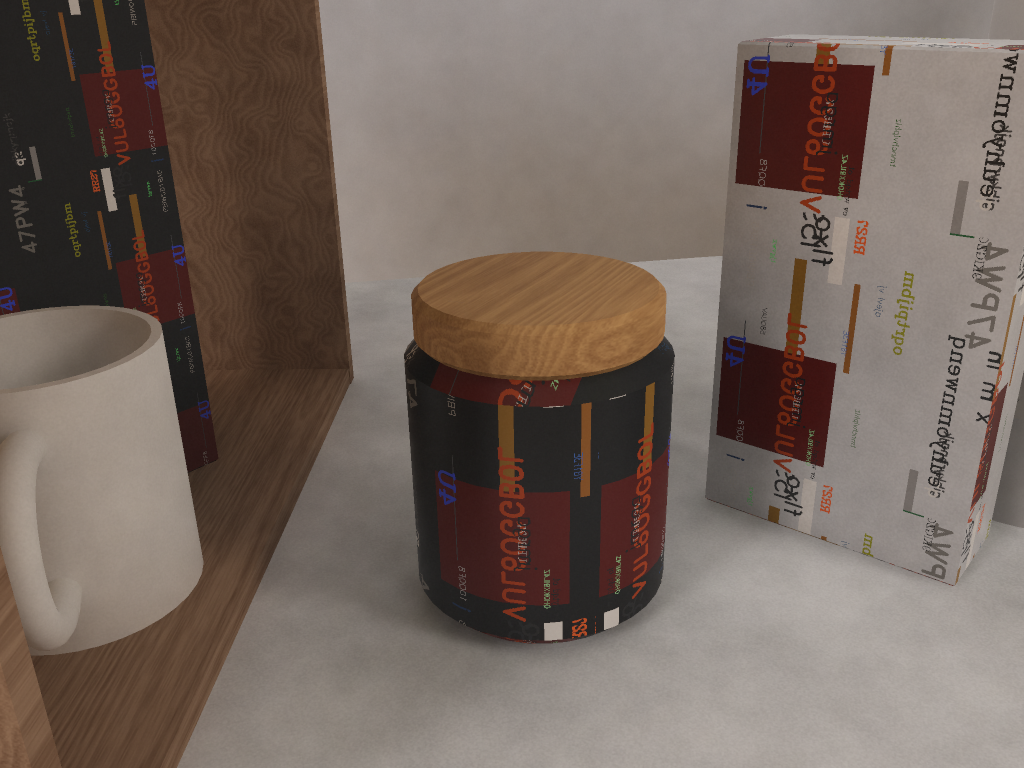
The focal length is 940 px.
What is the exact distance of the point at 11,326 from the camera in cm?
28.7

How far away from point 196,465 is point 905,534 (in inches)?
9.98

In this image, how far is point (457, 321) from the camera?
24.2 cm

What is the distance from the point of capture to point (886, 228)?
0.275 meters

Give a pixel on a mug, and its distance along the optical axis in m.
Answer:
[91, 477], 0.250 m

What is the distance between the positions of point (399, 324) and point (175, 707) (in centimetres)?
31.0

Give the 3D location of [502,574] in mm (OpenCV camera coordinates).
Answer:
(-3, 53, 261)

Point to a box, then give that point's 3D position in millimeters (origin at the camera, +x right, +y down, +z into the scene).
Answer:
(872, 292), at (108, -27, 283)

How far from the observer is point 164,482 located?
0.888 ft

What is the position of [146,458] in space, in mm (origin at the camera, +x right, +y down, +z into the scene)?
(-101, 21, 262)

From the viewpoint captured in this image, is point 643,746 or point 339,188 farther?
point 339,188

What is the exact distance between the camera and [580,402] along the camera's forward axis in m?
0.240

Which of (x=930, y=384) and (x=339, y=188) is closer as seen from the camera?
(x=930, y=384)

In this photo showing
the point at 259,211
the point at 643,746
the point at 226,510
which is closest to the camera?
the point at 643,746

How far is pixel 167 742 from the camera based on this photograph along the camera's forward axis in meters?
0.232

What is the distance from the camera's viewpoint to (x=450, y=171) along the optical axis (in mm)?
810

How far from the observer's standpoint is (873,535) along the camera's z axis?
0.309 metres

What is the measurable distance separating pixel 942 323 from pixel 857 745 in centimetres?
12.0
